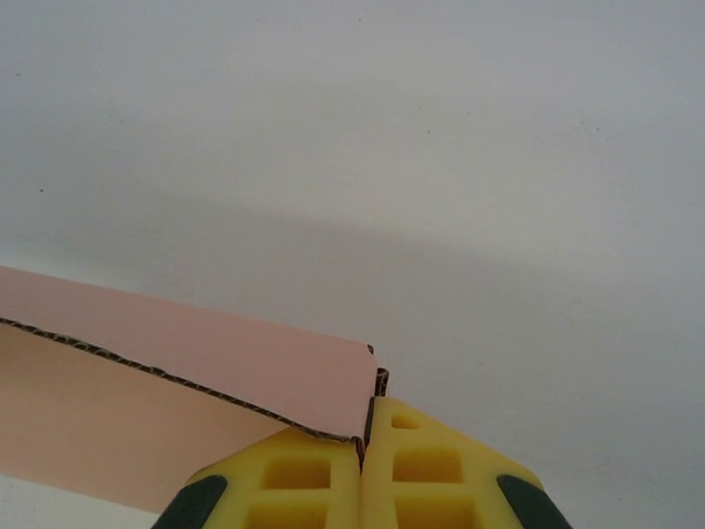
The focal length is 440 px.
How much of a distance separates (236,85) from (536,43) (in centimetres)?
20.0

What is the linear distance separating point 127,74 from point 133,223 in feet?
0.406

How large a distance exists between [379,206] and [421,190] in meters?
0.026

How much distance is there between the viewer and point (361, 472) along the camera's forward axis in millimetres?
65

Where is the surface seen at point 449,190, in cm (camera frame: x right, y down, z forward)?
(5.4, -4.1, 24.3)

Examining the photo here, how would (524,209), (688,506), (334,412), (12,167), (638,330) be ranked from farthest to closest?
(12,167)
(524,209)
(638,330)
(688,506)
(334,412)

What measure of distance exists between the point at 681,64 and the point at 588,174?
103mm

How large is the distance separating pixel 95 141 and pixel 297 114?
0.438ft

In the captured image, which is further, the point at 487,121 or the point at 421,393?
the point at 487,121

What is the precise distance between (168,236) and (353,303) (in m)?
0.114

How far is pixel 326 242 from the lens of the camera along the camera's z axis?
237 mm

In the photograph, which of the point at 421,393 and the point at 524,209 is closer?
the point at 421,393

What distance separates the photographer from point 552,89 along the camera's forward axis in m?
0.266

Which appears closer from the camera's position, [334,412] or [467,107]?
[334,412]

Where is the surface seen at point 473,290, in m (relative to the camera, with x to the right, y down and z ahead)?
(0.061, 0.013, 0.219)

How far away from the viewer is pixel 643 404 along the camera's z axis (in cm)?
19.0

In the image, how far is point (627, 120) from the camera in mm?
252

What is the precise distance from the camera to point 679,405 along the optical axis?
0.617 feet

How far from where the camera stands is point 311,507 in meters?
0.058

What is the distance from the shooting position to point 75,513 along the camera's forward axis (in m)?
0.191

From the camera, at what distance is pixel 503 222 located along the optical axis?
0.233m

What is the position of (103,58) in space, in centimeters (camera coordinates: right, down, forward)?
(-18.0, -14.8, 31.2)

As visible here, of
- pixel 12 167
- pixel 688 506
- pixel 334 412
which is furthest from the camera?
pixel 12 167
